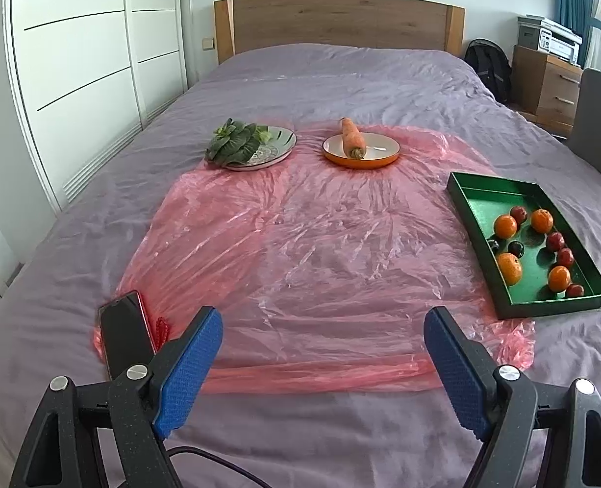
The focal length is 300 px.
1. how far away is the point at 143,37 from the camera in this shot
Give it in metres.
The depth of the point at 143,37 is 1.119 metres.
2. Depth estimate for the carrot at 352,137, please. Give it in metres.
The carrot at 352,137 is at a depth of 0.582 metres.
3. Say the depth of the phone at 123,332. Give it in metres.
The distance from the camera to the phone at 123,332 is 0.319 metres.
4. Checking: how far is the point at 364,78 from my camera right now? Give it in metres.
The point at 364,78 is at a depth of 1.129 metres.
